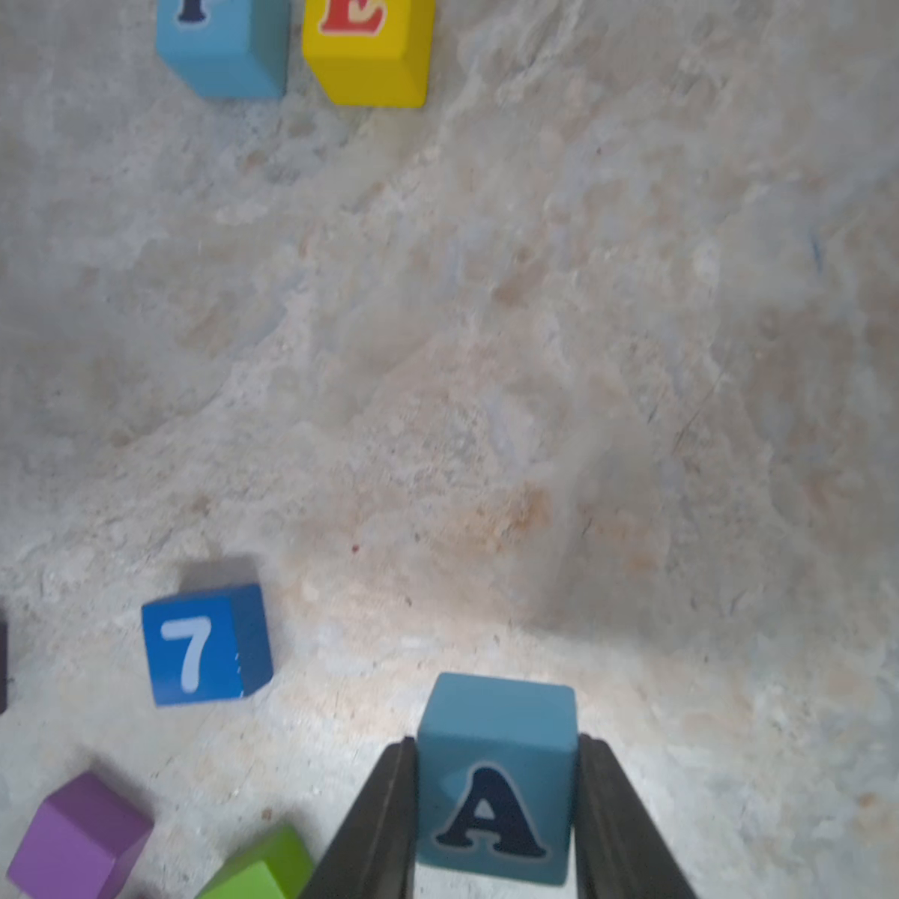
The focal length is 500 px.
### How far apart are the jaw tips and the block @ column 499, row 785? Tell me briefly.
12 millimetres in a straight line.

